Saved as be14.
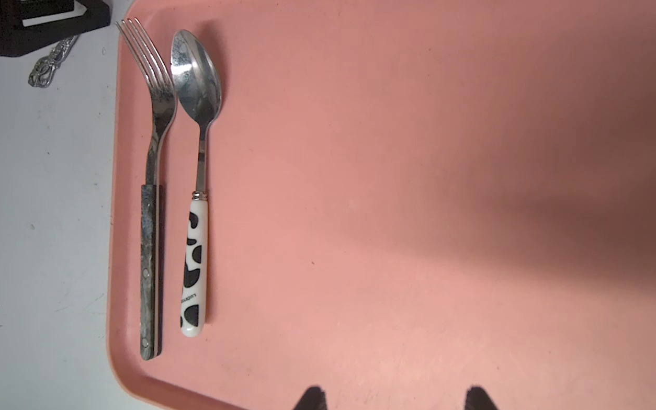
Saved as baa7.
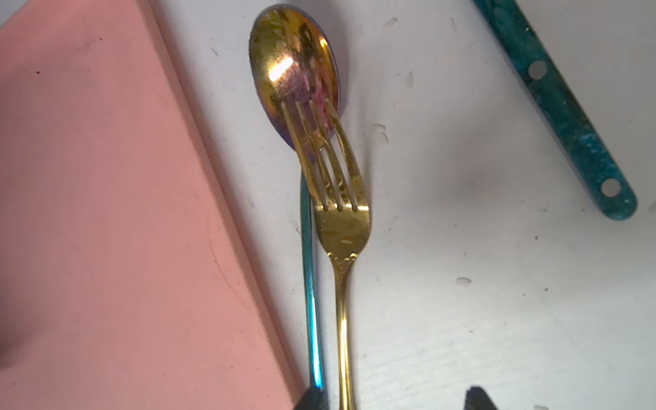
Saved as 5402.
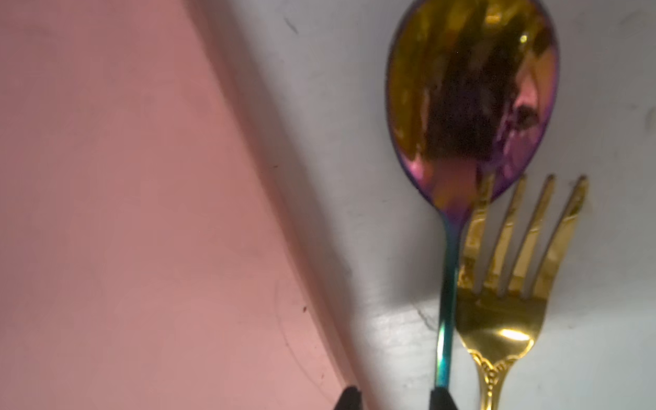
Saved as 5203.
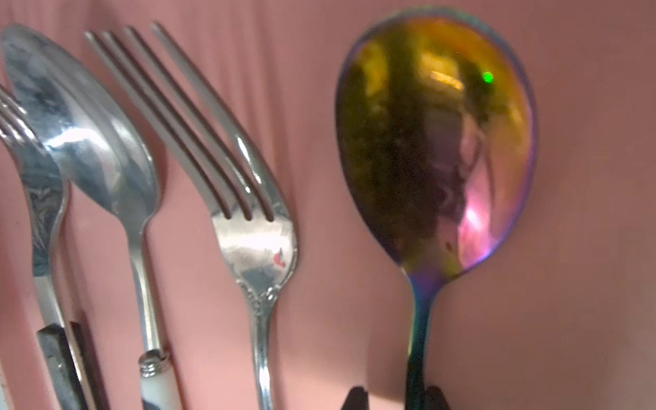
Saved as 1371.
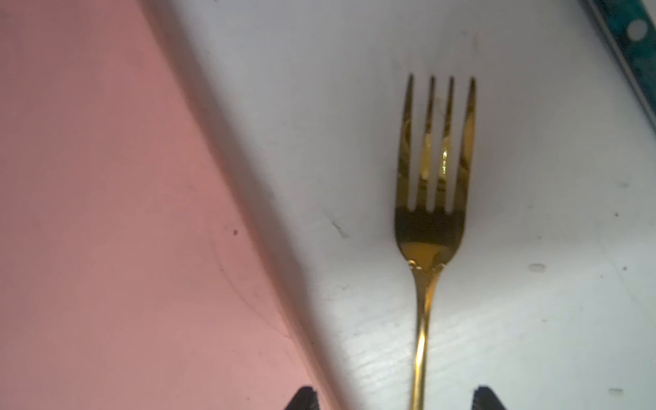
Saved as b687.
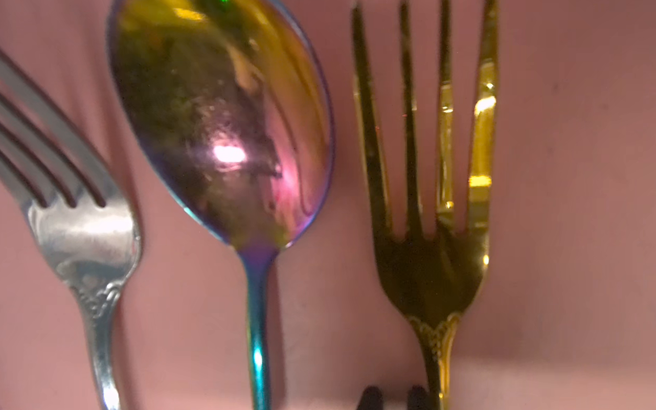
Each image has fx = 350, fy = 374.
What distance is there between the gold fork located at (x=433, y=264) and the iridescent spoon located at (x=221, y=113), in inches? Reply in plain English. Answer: Straight-line distance, the gold fork located at (x=433, y=264) to the iridescent spoon located at (x=221, y=113): 2.2 inches.
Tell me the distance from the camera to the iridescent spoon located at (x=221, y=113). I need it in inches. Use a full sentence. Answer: The photo places the iridescent spoon located at (x=221, y=113) at a depth of 2.8 inches.
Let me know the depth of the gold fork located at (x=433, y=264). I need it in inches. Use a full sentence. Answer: The photo places the gold fork located at (x=433, y=264) at a depth of 3.2 inches.
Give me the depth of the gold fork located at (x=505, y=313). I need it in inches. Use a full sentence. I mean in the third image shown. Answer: The z-distance from the camera to the gold fork located at (x=505, y=313) is 3.9 inches.
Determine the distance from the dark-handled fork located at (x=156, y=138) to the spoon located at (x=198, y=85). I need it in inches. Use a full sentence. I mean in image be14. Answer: The dark-handled fork located at (x=156, y=138) and the spoon located at (x=198, y=85) are 2.2 inches apart.
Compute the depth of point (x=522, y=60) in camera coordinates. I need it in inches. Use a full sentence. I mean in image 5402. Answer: The estimated depth of point (x=522, y=60) from the camera is 2.7 inches.
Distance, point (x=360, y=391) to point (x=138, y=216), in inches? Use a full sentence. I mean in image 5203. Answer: Between point (x=360, y=391) and point (x=138, y=216), the distance is 3.3 inches.
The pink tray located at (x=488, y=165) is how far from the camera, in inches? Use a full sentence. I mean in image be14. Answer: The pink tray located at (x=488, y=165) sits 6.5 inches from the camera.
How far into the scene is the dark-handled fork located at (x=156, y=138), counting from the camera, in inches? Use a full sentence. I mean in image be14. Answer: The photo places the dark-handled fork located at (x=156, y=138) at a depth of 11.0 inches.
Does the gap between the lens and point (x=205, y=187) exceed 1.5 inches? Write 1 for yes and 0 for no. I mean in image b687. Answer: 1
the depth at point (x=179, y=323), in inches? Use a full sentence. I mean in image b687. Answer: The depth of point (x=179, y=323) is 4.0 inches.
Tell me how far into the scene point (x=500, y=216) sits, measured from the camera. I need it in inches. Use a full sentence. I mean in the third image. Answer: Point (x=500, y=216) sits 3.7 inches from the camera.
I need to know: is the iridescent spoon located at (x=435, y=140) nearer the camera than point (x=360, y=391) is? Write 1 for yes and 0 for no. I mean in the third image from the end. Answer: 1
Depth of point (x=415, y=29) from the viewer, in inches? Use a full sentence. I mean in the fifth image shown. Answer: Looking through the camera, point (x=415, y=29) is about 4.8 inches away.
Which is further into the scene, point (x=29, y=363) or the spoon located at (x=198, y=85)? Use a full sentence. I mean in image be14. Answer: Of point (x=29, y=363) and the spoon located at (x=198, y=85), the one farther from the camera is point (x=29, y=363).
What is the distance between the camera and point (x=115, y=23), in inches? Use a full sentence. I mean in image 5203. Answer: The distance from the camera to point (x=115, y=23) comes out to 4.4 inches.
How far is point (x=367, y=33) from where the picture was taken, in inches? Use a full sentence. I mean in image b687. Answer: Point (x=367, y=33) sits 2.9 inches from the camera.
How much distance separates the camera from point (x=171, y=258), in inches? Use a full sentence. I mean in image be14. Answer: The depth at point (x=171, y=258) is 10.9 inches.
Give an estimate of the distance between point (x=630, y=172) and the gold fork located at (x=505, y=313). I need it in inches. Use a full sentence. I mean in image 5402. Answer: Going straight from point (x=630, y=172) to the gold fork located at (x=505, y=313) covers 2.0 inches.
